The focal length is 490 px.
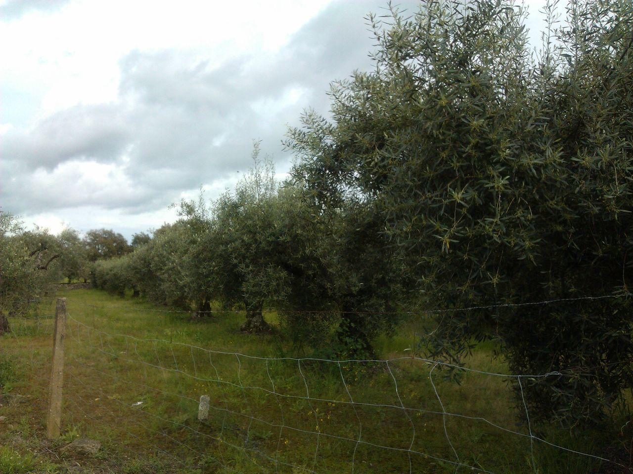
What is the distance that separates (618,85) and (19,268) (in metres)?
19.6

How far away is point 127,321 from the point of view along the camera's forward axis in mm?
22906

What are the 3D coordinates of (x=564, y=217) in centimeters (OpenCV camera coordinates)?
(230, -18, 452)

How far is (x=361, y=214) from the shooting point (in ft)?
24.1

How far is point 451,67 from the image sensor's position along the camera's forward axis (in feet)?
16.6

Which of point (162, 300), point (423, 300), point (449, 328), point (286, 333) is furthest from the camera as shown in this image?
point (162, 300)

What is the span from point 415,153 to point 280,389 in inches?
260

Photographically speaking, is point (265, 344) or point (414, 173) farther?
point (265, 344)

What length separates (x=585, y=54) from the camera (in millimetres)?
5152

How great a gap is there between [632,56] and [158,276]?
31.6 m

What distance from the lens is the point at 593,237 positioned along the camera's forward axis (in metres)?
4.62

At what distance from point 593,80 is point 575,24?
87cm

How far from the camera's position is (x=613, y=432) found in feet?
20.2

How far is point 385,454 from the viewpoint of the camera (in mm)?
7109

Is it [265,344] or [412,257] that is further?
[265,344]

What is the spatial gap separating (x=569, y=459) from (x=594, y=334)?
163 centimetres

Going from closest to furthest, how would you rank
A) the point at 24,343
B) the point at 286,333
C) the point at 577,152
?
the point at 577,152, the point at 286,333, the point at 24,343

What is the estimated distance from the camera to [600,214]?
454 centimetres

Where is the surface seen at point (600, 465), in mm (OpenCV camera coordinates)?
(3044, 2451, 5230)

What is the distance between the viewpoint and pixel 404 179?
4.94 meters

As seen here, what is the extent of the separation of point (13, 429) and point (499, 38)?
8.62 meters

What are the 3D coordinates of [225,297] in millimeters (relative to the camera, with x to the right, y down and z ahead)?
(-2492, 1677, 13406)

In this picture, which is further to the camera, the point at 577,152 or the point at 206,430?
the point at 206,430
